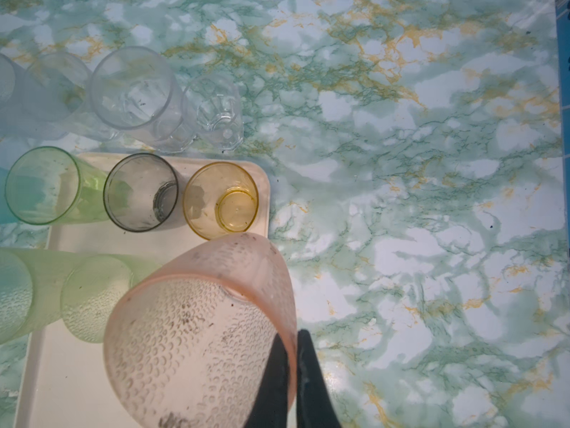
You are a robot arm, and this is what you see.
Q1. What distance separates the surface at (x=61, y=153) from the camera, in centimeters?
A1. 24.5 cm.

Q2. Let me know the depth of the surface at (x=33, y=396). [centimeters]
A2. 28.6 cm.

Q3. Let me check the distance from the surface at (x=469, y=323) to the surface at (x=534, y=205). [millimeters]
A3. 168 mm.

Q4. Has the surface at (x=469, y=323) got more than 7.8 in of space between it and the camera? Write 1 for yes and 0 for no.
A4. 1

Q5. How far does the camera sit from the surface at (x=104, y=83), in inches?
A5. 9.9 in.

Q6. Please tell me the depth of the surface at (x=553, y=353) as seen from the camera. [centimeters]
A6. 28.6 cm.

